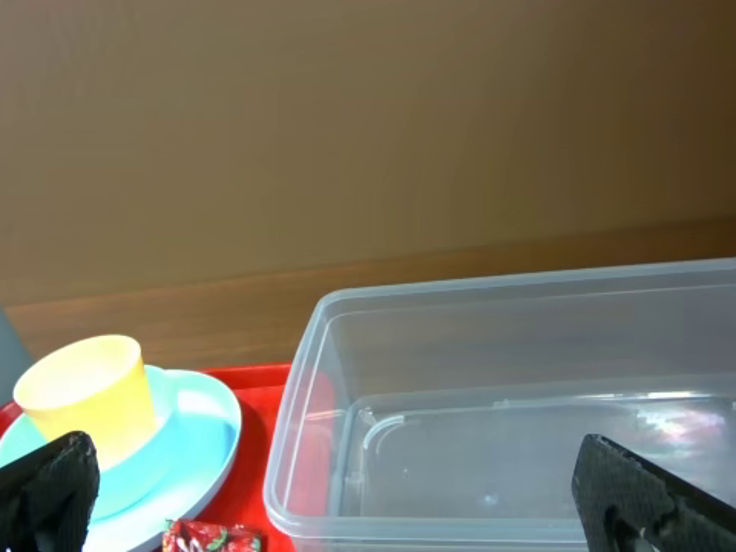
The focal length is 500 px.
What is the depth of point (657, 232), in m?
0.578
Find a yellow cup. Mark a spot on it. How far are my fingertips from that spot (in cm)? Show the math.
Where the fingertips would meet: pixel (334, 457), depth ≈ 9.5 cm
Yellow cup: pixel (83, 390), depth ≈ 31.2 cm
Forward = object depth - fingertip depth = 31.2 - 9.5 = 21.7 cm
Right of the fingertips ≈ -15.9 cm
Down from the fingertips ≈ 3.8 cm
Total distance = √(forward² + right² + down²) = √(21.7² + (-15.9)² + 3.8²) = 27.2 cm
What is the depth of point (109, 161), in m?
0.585
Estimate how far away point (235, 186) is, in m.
0.590
